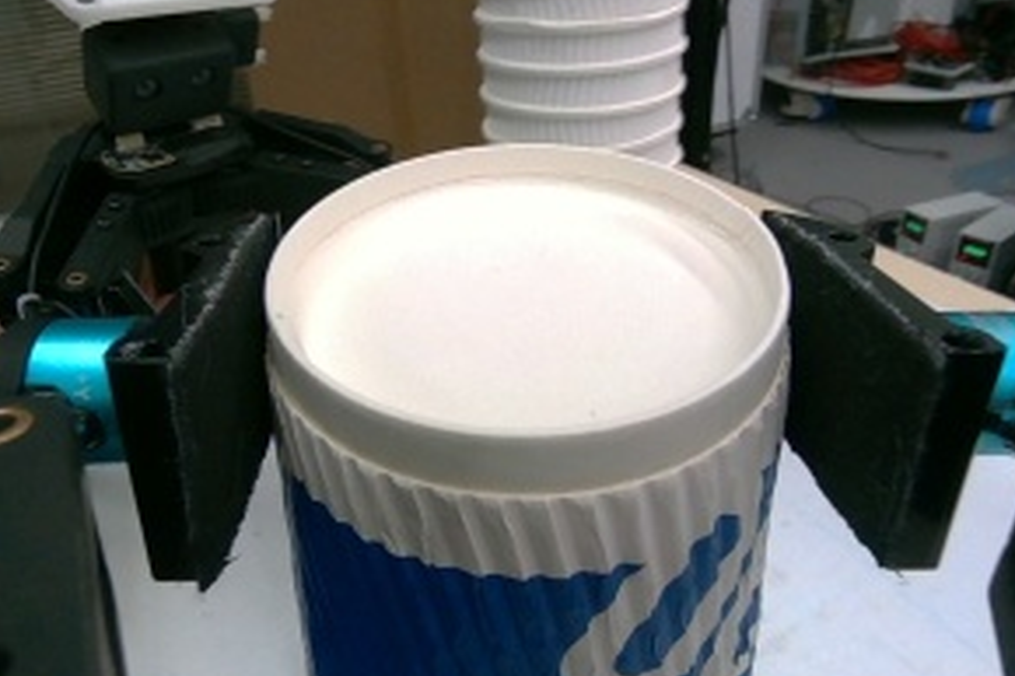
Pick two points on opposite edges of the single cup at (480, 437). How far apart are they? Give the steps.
Actual span ≈ 5.6 cm
Edge pixels: (281, 437), (782, 437)
Apparent span = 782 - 281 = 501 px
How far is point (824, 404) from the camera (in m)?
0.093
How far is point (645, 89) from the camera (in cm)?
27.4
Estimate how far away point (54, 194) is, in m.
0.228
